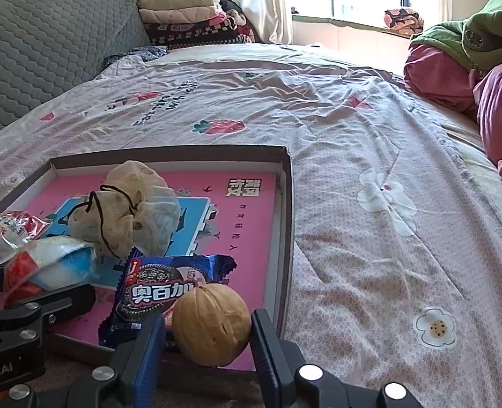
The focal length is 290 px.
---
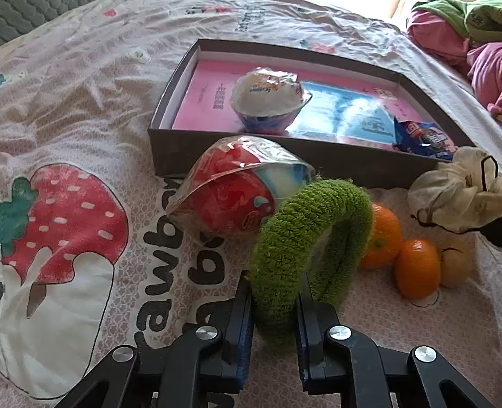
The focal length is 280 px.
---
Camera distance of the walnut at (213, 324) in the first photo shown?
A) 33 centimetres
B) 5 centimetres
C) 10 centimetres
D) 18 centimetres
C
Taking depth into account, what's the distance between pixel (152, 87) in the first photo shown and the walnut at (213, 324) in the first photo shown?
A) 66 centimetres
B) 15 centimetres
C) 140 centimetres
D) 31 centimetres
A
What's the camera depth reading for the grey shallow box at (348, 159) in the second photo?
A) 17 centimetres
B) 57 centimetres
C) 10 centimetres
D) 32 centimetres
A
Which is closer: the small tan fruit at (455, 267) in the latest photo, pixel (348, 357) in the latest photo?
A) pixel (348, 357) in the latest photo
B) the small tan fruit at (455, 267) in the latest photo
A
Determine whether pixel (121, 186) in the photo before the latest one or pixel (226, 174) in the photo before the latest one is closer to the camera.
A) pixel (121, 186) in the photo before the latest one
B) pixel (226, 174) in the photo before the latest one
A
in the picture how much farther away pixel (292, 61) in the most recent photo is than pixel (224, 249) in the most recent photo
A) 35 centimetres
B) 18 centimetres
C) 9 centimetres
B
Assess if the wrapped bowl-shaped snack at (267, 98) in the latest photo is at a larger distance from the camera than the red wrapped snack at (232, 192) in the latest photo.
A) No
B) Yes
B
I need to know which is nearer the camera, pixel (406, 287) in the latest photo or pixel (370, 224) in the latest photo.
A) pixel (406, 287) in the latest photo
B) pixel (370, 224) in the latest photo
B
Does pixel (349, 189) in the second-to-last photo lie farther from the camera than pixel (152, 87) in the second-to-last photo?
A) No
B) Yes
A
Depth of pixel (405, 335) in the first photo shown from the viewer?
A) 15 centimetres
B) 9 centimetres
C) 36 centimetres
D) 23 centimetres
A
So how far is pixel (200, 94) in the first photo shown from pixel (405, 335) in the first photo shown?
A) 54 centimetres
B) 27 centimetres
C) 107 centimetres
A
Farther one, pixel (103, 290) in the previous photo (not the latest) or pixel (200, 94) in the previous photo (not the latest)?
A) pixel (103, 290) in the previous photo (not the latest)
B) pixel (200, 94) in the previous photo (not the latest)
B
